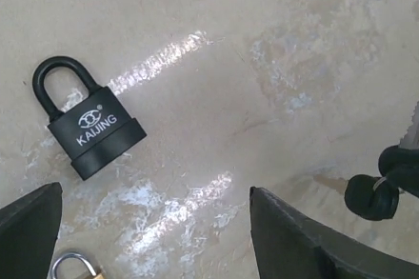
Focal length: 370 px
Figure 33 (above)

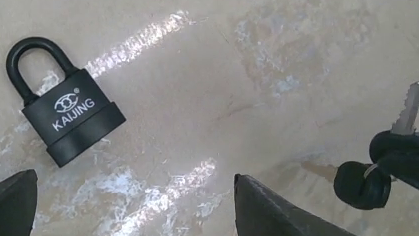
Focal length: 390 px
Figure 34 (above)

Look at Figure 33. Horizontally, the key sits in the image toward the right.
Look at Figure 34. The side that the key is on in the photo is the right.
